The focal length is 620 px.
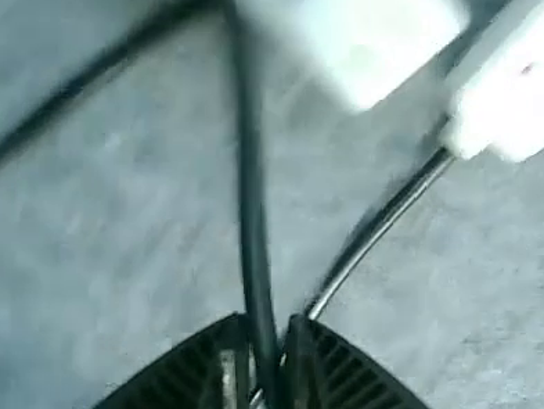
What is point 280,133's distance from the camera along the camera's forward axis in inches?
7.12

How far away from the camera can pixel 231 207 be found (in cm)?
19.0

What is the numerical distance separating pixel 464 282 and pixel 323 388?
0.106 metres

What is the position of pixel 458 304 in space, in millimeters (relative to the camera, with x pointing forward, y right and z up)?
(202, 61, -33)

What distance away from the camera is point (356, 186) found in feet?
0.612

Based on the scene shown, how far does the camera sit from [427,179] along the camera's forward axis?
0.605ft

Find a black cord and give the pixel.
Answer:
(249,167)

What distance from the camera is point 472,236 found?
19.3 cm

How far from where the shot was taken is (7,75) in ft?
0.581

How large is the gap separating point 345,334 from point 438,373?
3.7 cm

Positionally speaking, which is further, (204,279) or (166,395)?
(204,279)

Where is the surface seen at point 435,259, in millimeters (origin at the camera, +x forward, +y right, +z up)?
(196, 52, -18)

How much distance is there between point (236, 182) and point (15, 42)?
0.230 ft

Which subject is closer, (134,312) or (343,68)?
(343,68)

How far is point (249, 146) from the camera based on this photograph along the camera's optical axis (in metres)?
0.183

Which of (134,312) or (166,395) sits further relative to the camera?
(134,312)

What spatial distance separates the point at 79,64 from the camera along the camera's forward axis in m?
0.175

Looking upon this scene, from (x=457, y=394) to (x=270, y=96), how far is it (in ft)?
0.406
